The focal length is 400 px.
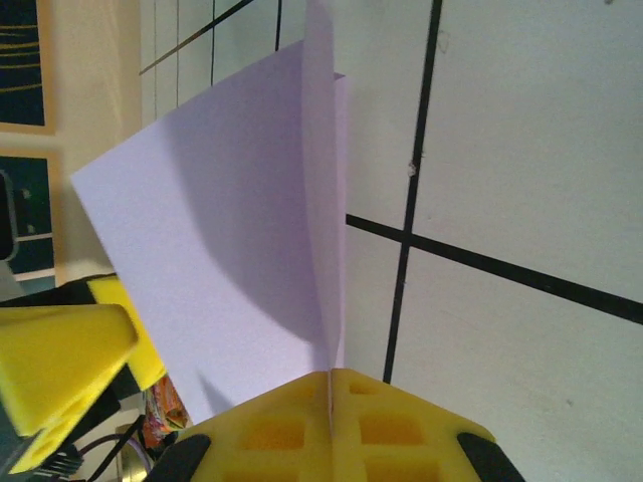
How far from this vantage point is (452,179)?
108 millimetres

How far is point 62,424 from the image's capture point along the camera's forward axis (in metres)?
0.13

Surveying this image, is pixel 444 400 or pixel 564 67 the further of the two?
pixel 444 400

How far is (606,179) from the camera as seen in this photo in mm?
77

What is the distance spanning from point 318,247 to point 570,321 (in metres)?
0.07

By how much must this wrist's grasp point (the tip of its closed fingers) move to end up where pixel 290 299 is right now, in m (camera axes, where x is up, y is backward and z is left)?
(0.017, -0.034, 0.012)

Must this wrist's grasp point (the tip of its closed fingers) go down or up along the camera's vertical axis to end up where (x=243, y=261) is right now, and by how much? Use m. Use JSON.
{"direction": "up", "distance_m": 0.029}

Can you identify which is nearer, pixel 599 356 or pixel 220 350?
pixel 599 356

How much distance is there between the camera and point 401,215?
0.409ft

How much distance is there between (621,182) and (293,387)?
75 millimetres

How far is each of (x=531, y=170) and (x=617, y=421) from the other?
5.4cm

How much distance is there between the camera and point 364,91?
0.14 metres

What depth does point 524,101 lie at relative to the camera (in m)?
0.09

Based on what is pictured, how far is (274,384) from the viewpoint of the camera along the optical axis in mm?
134

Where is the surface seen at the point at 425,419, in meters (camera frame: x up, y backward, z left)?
(-0.030, -0.067, -0.018)

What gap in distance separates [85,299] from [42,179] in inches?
18.10

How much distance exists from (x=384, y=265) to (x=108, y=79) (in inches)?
22.62

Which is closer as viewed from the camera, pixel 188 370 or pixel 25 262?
pixel 188 370

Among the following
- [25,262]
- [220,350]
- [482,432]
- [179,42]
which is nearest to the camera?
[482,432]

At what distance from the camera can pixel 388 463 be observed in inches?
2.26

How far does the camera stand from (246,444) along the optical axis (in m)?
0.07

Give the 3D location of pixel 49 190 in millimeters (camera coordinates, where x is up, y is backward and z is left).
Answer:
(77, -547, 378)

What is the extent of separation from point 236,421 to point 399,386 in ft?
0.25

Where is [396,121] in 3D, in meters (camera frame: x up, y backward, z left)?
(0.039, -0.124, -0.024)

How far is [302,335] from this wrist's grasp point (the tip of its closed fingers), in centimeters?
3.7

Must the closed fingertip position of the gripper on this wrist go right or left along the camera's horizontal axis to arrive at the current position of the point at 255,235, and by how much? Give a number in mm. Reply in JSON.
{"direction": "left", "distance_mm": 23}

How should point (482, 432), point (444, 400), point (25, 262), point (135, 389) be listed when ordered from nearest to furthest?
point (482, 432) < point (444, 400) < point (135, 389) < point (25, 262)
